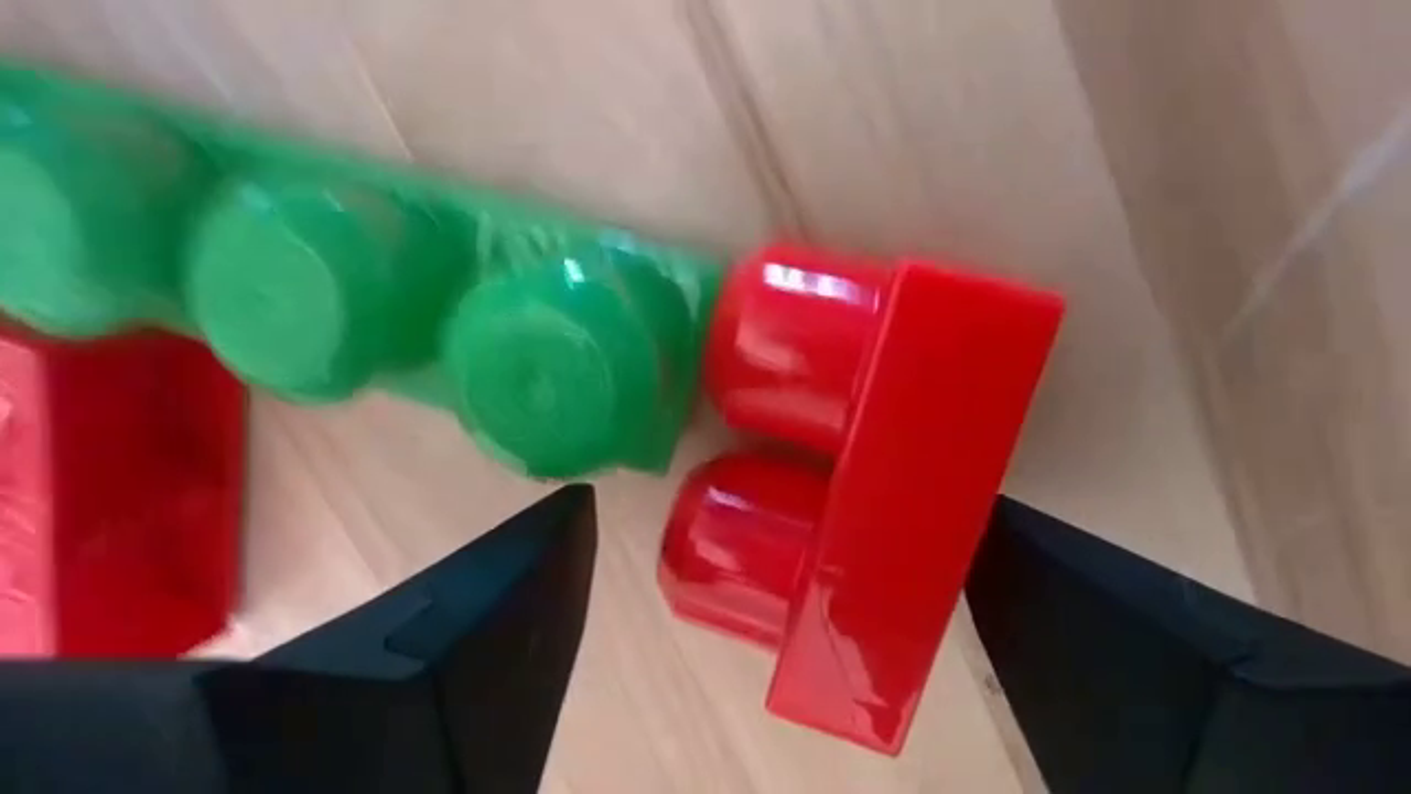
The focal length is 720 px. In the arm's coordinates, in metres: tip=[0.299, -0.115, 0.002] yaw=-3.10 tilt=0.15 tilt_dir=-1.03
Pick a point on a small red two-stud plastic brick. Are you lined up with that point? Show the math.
Small red two-stud plastic brick: pixel (885, 497)
Going straight down, the gripper lands at: (777, 528)
Offset right in the picture ≈ 0.012 m
Offset up in the picture ≈ 0.016 m
Picture right, in the arm's axes = (cos(yaw), sin(yaw)) = (cos(-3.10), sin(-3.10)) = (-0.999, -0.042)
Picture up, in the arm's axes = (-sin(yaw), cos(yaw)) = (0.042, -0.999)
Move = offset right × picture right + offset up × picture up = 0.012 × (-0.999, -0.042) + 0.016 × (0.042, -0.999) = (-0.011, -0.016) m
Goal = tip + move = (0.299, -0.115) + (-0.011, -0.016) = (0.288, -0.131) m
Length of the move = √((-0.011)² + (-0.016)²) = 0.019 m
Lined up (within 0.02 m)? 0.019 < 0.02, so yes
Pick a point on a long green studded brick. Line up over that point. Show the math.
Long green studded brick: pixel (331, 279)
Going straight down, the gripper lands at: (777, 528)
Offset right in the picture ≈ -0.051 m
Offset up in the picture ≈ 0.039 m
Picture right, in the arm's axes = (cos(yaw), sin(yaw)) = (cos(-3.10), sin(-3.10)) = (-0.999, -0.042)
Picture up, in the arm's axes = (-sin(yaw), cos(yaw)) = (0.042, -0.999)
Move = offset right × picture right + offset up × picture up = -0.051 × (-0.999, -0.042) + 0.039 × (0.042, -0.999) = (0.053, -0.037) m
Goal = tip + move = (0.299, -0.115) + (0.053, -0.037) = (0.352, -0.152) m
Length of the move = √(0.053² + (-0.037)²) = 0.065 m
Lined up to begin with (within 0.02 m)? 0.065 ≥ 0.02, so no
